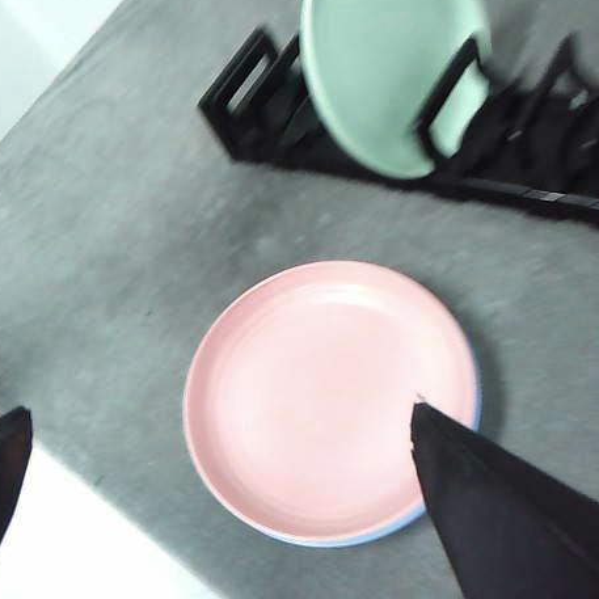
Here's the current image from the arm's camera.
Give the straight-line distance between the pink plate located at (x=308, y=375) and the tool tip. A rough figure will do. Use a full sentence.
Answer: The pink plate located at (x=308, y=375) lies roughly 32 cm from the fingertips.
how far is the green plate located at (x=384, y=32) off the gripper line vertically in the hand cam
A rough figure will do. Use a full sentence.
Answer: From the hand camera's perspective, the green plate located at (x=384, y=32) is offset from the gripper centerline by 9 cm up.
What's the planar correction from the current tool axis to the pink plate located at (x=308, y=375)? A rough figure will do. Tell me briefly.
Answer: Go 6 cm right and 15 cm down.
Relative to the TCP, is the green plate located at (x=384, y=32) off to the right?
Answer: Yes.
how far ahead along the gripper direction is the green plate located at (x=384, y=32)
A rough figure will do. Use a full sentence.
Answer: Projected onto the approach axis, the distance from the fingertips to the green plate located at (x=384, y=32) comes to 39 cm.
